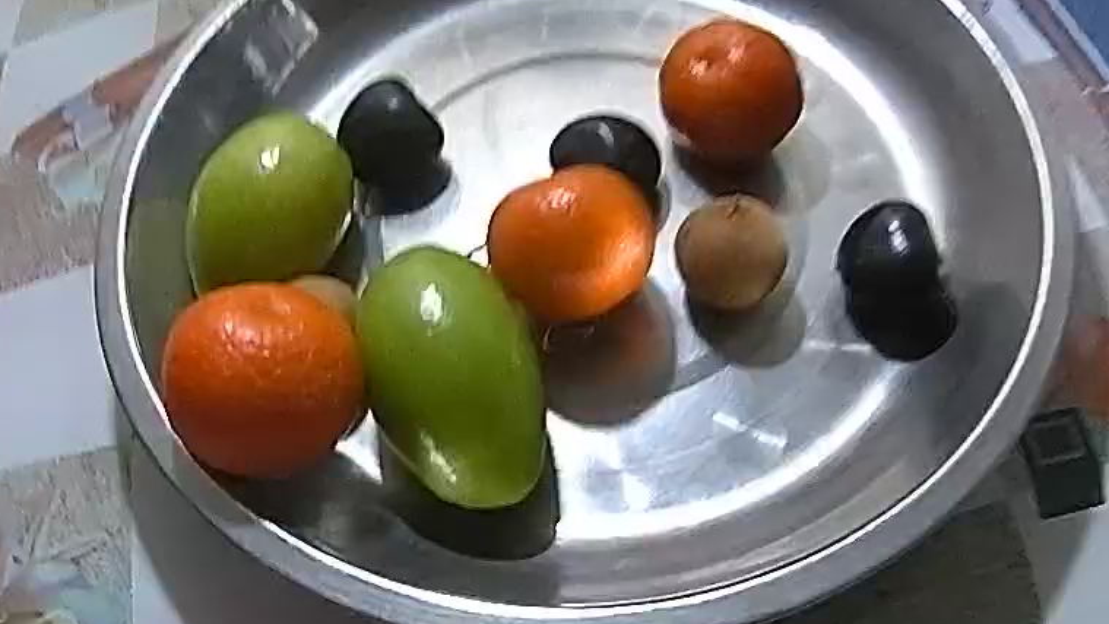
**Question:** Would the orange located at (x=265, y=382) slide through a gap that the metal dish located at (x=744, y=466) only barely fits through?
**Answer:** yes

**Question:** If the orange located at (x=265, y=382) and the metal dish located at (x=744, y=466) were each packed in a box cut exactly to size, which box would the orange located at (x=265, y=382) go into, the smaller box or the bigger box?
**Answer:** the smaller box

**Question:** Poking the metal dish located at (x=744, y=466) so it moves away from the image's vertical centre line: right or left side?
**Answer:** left

